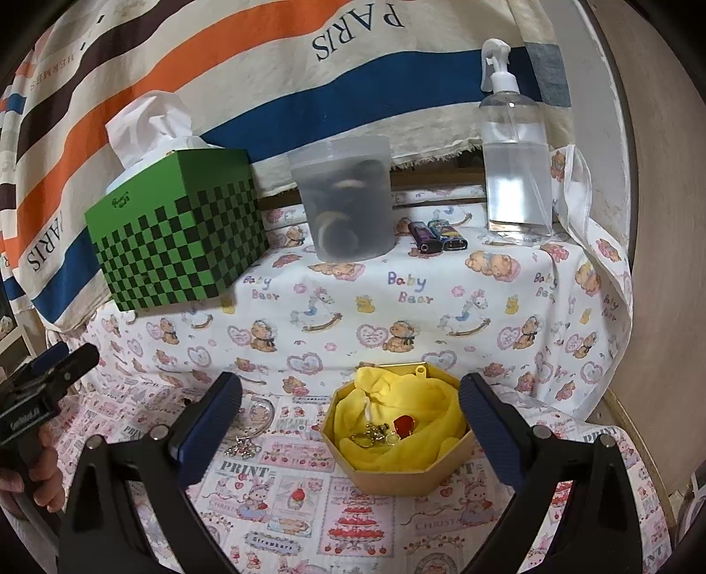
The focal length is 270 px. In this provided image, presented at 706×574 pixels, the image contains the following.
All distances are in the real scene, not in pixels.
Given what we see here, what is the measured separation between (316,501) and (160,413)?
0.796 feet

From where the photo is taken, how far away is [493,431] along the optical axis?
0.239ft

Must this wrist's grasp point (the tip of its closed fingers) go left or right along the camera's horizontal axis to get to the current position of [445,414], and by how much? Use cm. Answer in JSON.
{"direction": "right", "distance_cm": 7.6}

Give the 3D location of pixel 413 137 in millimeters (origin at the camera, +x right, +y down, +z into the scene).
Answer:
(61, -156, 225)

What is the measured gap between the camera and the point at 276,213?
312 mm

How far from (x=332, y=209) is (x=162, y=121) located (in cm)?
23.7

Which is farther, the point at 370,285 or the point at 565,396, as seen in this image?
the point at 565,396

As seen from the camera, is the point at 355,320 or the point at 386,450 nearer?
the point at 386,450

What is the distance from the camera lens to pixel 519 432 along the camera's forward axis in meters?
0.064

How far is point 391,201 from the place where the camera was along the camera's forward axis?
23.2 centimetres

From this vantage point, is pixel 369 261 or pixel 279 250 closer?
pixel 369 261

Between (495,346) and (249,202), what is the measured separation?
30.1cm

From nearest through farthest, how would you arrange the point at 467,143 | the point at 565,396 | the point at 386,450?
1. the point at 386,450
2. the point at 467,143
3. the point at 565,396

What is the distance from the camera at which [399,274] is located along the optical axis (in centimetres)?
21.0

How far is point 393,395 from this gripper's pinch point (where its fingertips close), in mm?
123

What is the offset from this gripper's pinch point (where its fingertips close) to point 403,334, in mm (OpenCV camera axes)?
(47, -4, 110)

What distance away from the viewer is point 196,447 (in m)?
0.064

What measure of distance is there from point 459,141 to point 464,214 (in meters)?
0.087

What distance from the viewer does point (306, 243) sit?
0.318 meters

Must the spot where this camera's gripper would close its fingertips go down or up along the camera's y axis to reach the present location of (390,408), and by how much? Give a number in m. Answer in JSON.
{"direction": "down", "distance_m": 0.062}

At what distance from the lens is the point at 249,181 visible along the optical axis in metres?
0.281

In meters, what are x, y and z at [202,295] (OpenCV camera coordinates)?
(-0.133, -0.002, 0.217)

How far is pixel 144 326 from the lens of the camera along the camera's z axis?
0.270 m

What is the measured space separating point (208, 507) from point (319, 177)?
0.300 m

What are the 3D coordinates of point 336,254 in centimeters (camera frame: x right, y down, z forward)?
(-1.3, -3.7, 23.4)

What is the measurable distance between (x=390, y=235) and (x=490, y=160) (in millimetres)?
128

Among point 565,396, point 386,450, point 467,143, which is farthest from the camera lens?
point 565,396
